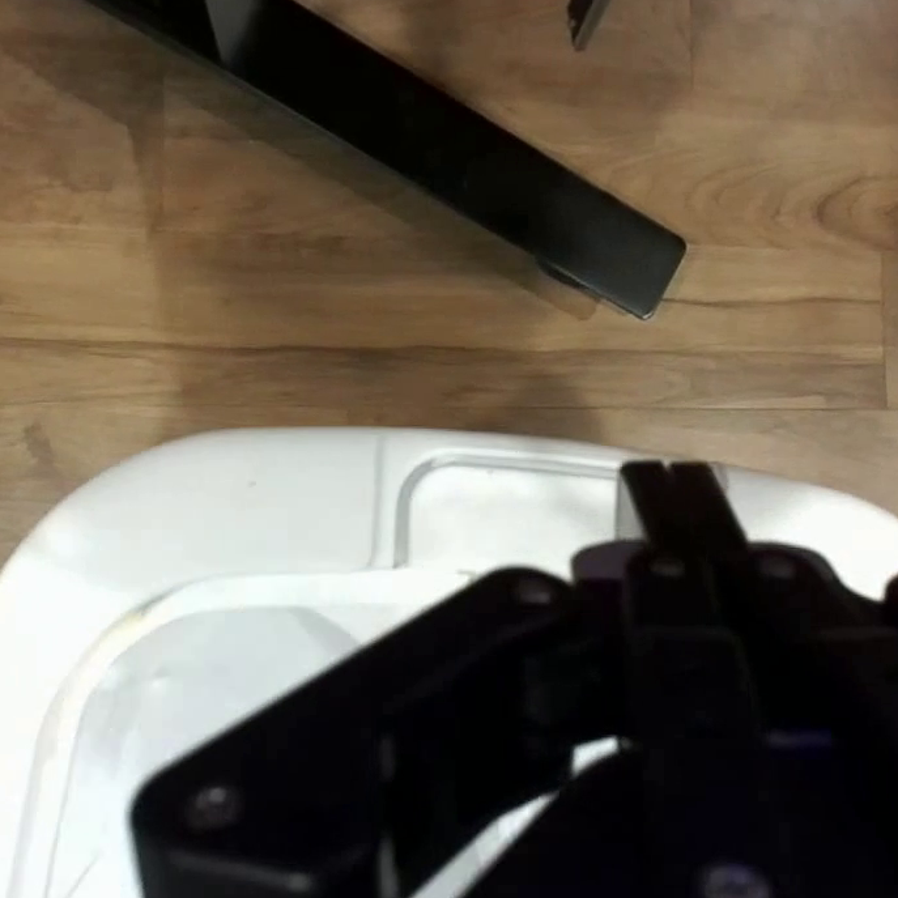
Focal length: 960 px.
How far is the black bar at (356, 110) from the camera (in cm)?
79.0
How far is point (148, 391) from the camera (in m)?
0.811
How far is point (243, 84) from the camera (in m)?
0.768
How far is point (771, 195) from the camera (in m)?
0.908
